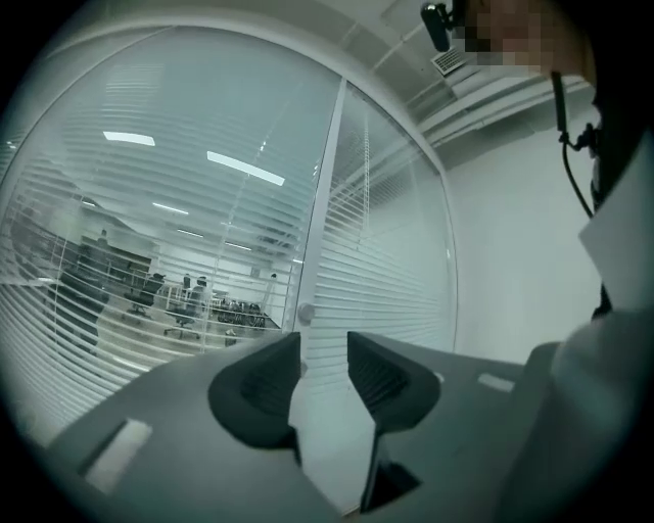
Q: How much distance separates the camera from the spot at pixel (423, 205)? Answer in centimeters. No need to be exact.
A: 68
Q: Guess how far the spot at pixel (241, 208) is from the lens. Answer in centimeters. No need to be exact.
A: 22
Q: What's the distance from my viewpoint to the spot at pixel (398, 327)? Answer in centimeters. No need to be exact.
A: 43
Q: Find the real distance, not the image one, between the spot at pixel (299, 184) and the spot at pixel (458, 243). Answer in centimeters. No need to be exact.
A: 113
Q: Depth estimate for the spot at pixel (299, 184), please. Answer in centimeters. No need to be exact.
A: 29
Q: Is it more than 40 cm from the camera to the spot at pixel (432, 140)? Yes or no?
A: yes
